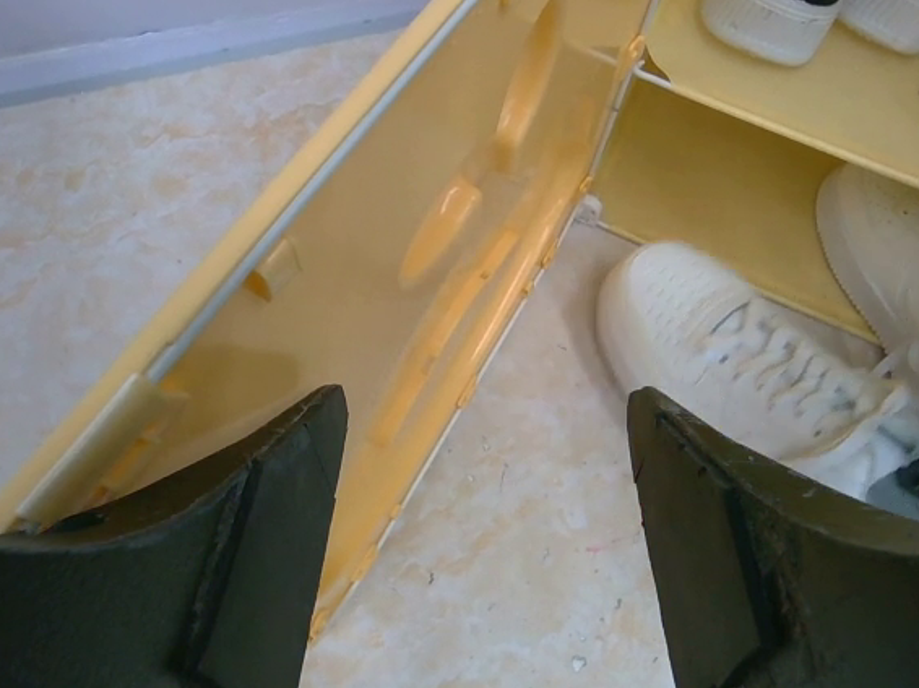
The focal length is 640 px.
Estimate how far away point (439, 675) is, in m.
0.376
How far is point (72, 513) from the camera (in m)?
0.085
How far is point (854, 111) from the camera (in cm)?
36.6
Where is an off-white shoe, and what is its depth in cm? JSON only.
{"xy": [687, 330], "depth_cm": 39.7}
